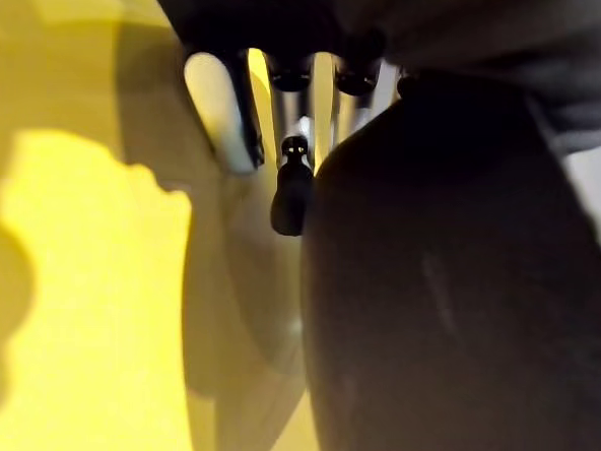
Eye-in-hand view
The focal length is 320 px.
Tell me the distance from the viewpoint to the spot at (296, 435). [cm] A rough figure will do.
The depth is 11 cm.
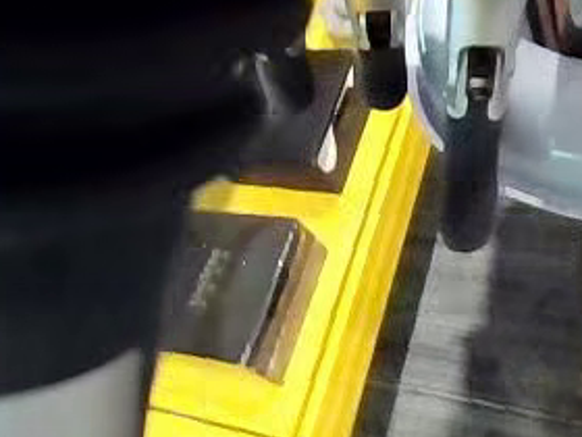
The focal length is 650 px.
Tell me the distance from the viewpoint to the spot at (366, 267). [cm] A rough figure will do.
The depth is 44 cm.
